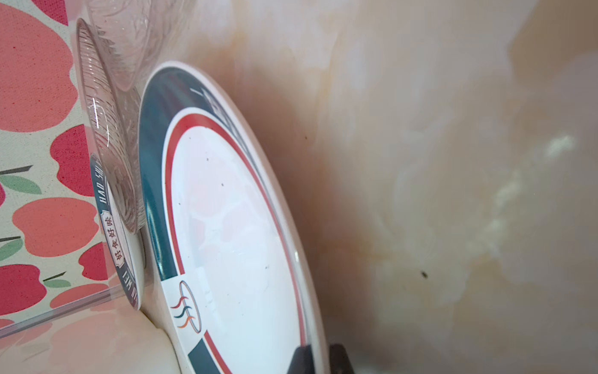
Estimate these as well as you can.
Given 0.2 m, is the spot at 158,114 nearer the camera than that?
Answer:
yes
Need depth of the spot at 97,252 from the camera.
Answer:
Close to 0.78 m.
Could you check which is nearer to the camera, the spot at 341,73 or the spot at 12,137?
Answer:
The spot at 341,73.
